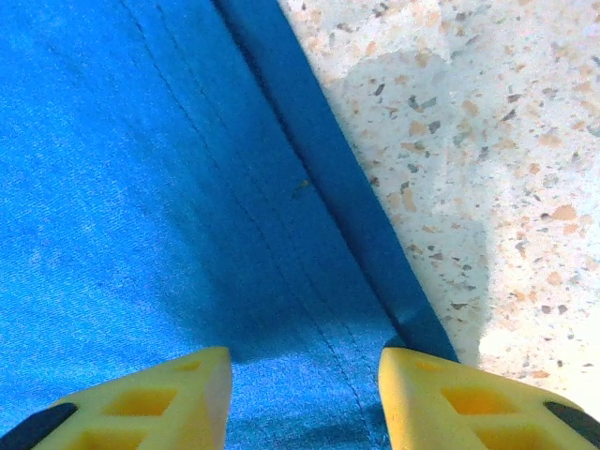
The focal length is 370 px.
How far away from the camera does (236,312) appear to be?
95 mm

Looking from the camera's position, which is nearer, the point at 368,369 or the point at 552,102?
the point at 552,102

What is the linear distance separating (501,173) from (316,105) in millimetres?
41

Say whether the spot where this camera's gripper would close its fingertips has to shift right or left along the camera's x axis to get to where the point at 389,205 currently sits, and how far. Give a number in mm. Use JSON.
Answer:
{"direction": "right", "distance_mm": 18}

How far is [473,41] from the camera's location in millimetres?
70

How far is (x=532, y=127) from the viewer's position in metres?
0.072

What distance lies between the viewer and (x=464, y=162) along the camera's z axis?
77 mm

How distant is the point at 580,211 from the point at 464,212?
0.023m

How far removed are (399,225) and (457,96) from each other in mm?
29

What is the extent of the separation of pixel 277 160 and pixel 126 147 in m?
0.037

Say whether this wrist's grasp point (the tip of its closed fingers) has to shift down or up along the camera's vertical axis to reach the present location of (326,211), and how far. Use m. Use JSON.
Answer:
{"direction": "up", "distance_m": 0.039}

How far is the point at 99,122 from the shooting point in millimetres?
85

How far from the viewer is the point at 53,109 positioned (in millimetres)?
86

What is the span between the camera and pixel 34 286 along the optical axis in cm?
10.2

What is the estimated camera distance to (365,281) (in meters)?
0.086

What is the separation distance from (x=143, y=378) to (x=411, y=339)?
60 millimetres

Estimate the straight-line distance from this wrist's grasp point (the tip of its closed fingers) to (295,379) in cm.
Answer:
0.8

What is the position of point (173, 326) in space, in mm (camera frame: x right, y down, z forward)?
(-35, 27, 99)

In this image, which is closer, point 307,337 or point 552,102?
point 552,102

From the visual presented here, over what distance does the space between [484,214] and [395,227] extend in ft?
0.062

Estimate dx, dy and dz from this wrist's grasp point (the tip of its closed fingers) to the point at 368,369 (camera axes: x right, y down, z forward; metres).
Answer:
(0.016, 0.001, 0.000)

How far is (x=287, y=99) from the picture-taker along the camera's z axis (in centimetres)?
7.8

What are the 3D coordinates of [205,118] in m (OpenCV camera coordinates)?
(-0.021, -0.025, 0.082)

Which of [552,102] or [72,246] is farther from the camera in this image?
[72,246]

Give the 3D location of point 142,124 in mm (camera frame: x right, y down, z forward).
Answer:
(-37, -24, 84)
